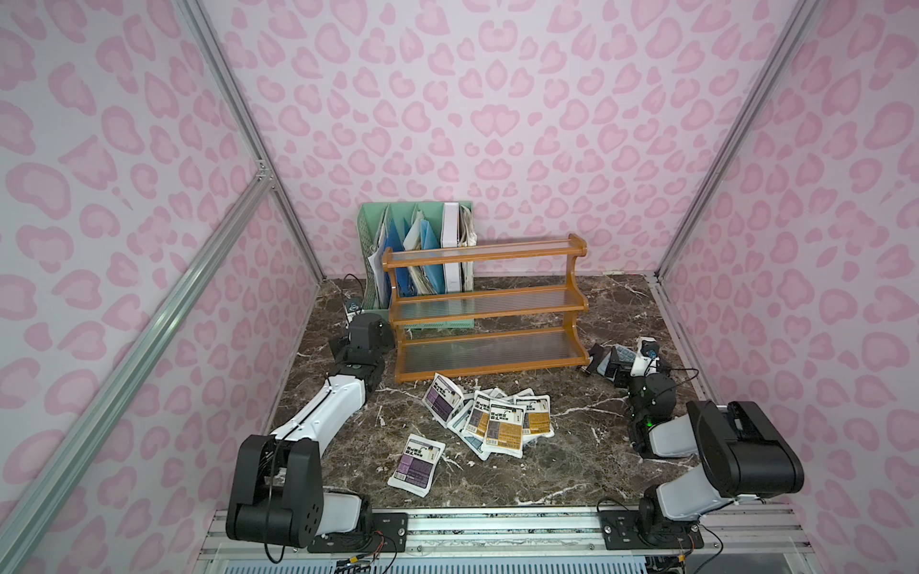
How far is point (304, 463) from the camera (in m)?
0.432
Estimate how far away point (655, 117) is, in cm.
88.8
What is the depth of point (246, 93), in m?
0.833
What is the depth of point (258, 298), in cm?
95.1
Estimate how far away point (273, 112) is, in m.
0.866
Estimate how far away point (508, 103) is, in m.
0.866
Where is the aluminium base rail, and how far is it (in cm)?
(476, 541), 74.2 cm
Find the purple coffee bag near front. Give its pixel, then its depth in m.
(416, 468), 0.828 m
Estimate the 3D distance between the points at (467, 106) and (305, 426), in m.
0.784
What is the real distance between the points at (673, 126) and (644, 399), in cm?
68.5
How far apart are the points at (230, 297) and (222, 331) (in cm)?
8.6
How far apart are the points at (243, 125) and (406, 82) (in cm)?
40.1
